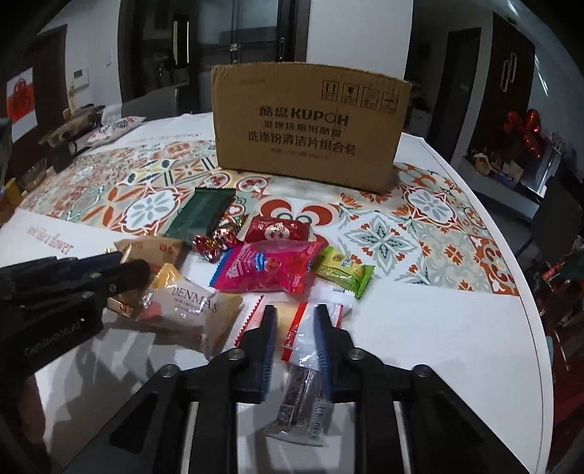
Query: I'd like the distance from the camera to point (x=114, y=177). No need to be exact. Tell me briefly.
Result: 30 cm.
Query: How far do you reckon point (x=358, y=323) is from point (x=285, y=257)? No need to be exact. Tell me briefly.
Result: Around 7 cm, point to point.
Query: What's the as-the-crow-flies distance from point (x=405, y=97) to point (x=114, y=177)? No need to be exact. Tell me briefly.
Result: Looks like 47 cm.
Query: Tell me the distance between point (x=465, y=349) and point (x=303, y=183). No need to be exact. Tell me briefly.
Result: Approximately 26 cm.
Query: Along the optical axis, what's the offset from point (x=358, y=323) to point (x=219, y=70)? No need to be exact. Tell me briefly.
Result: Something like 4 cm.
Query: camera to point (x=303, y=183) distance pls
No need to be exact. Tell me briefly.
Result: Around 28 cm.
Query: the depth at point (x=405, y=97)? No need to be exact. Tell me briefly.
Result: Maybe 17 cm.
Query: Can you tell if point (x=285, y=257) is more than 9 cm away from the camera?
Result: yes
